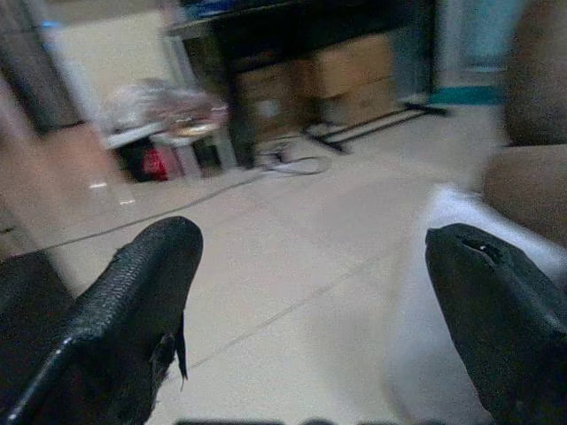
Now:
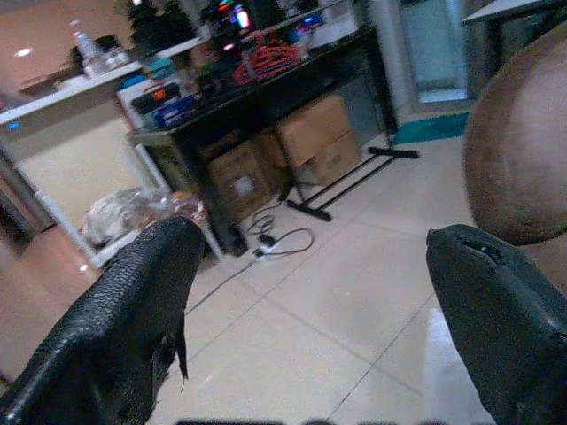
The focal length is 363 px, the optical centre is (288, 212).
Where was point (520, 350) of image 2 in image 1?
on the gripper
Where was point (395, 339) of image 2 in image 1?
[382, 255]
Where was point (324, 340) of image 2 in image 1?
[312, 246]
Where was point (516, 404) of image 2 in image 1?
on the gripper
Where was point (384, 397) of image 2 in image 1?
[358, 298]
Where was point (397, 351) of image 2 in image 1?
[381, 265]
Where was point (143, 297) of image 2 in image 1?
on the gripper
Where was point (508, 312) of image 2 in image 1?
on the gripper
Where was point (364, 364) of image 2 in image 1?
[346, 270]
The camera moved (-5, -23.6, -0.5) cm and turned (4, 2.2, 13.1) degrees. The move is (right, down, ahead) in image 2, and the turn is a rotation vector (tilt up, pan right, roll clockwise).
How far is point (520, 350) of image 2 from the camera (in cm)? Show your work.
Match in image 1: it moves with the camera, so can't triangulate
Estimated depth ≈ 6.5 cm
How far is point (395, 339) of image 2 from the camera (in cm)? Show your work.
Match in image 1: (382, 255)
Lens distortion: small
With the camera's turn undone = (382, 255) rotated by (-4, -2.2, -13.1) degrees = (378, 259)
Shift in y = 259 − 339 = -80 px
Pixels from centre = 259 − 212 = 47 px
Depth = (focal length × move down − pixels from centre × move ahead) ÷ shift = (363 × (-23.6) − 47 × (-0.5)) ÷ (-80) = (-8566.8 − (-23.5)) ÷ (-80) = -8543.3 ÷ (-80) = 106.8 cm
